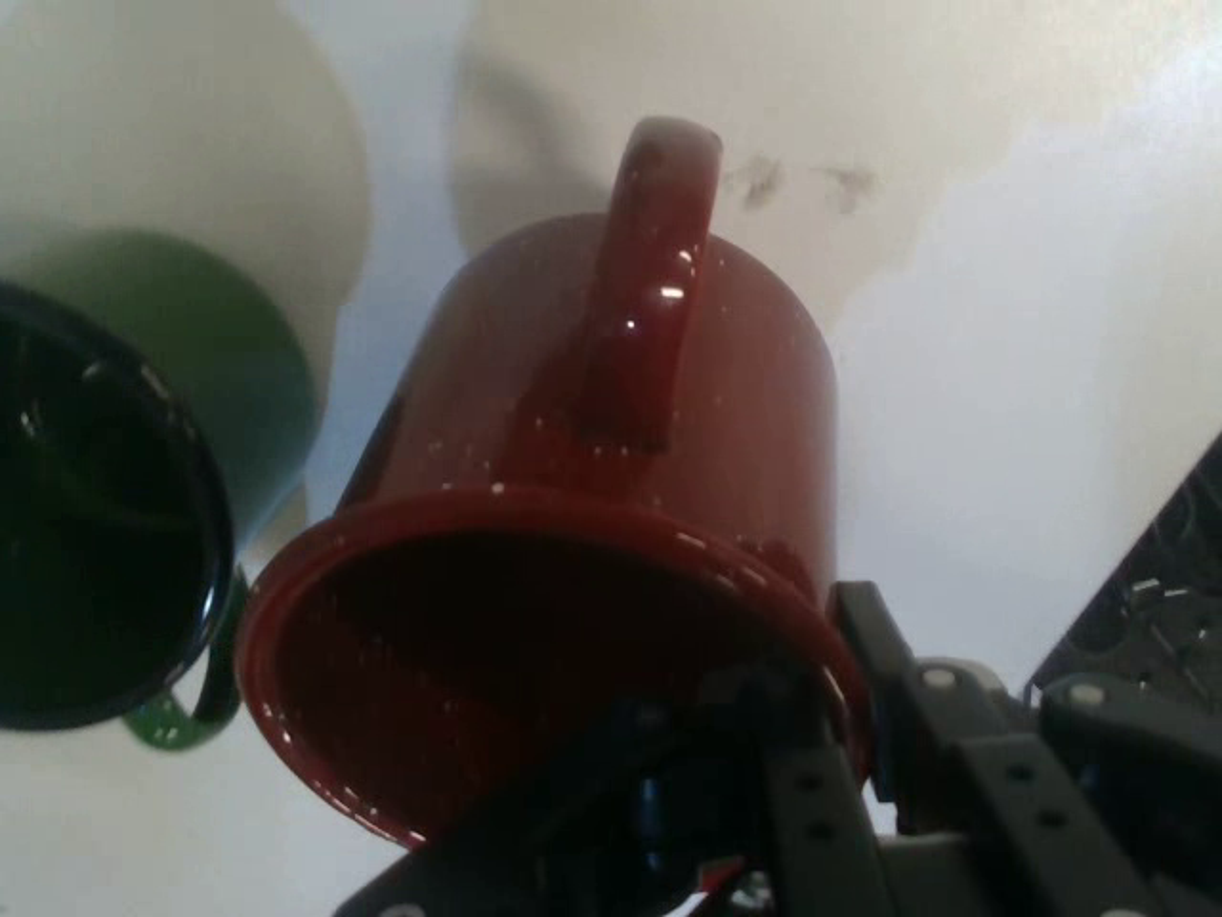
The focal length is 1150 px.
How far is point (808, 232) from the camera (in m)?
0.26
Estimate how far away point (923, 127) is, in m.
0.24
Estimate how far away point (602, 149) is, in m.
0.25
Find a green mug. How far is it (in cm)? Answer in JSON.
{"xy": [159, 405], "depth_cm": 20.5}
